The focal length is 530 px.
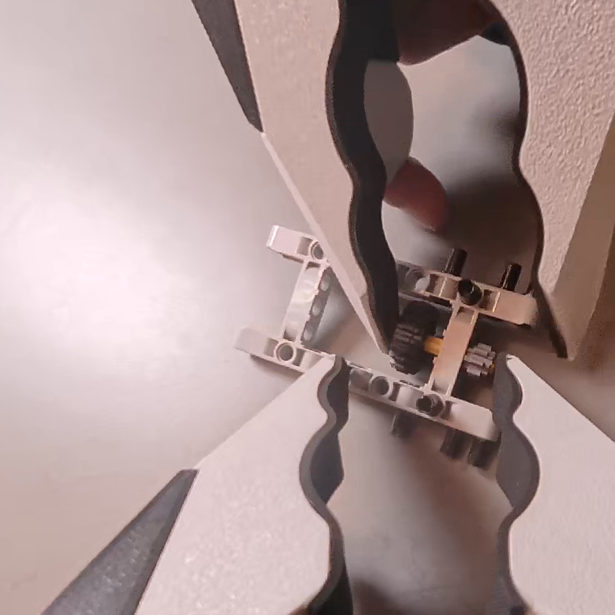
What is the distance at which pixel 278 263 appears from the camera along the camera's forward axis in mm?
195

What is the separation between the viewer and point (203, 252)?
208 millimetres

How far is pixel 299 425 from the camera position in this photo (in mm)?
105

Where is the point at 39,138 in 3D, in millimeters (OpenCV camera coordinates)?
(-104, -63, 265)

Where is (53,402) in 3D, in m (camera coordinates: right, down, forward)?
(-0.083, 0.035, 0.198)

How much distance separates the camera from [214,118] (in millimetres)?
238

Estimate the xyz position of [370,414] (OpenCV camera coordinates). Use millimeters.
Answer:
(19, 33, 157)

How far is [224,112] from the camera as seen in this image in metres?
0.238

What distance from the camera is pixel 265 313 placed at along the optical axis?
0.187 meters

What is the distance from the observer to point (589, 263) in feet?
0.365

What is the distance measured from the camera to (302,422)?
106 mm

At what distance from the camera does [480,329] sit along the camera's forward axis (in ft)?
0.516
